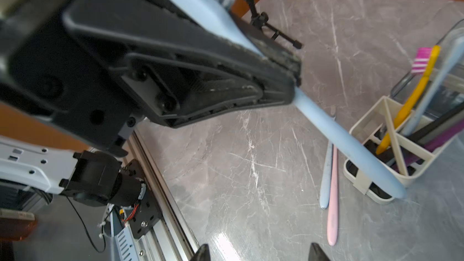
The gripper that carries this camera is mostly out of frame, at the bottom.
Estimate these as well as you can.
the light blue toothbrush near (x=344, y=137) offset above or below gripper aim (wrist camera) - 49mm up
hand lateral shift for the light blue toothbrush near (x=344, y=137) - 44mm to the right
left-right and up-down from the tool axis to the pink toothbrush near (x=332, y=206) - 114mm to the right; 121mm down
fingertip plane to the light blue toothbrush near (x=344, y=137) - 27mm
